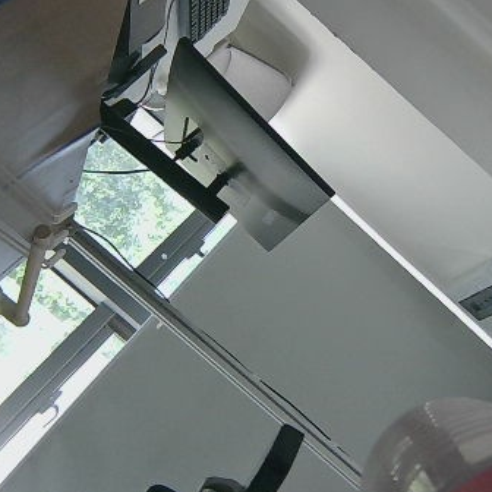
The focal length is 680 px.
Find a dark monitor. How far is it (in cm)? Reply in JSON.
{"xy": [230, 164], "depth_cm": 115.6}
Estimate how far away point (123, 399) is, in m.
2.38
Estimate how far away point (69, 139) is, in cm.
100.8
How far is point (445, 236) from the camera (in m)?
2.71
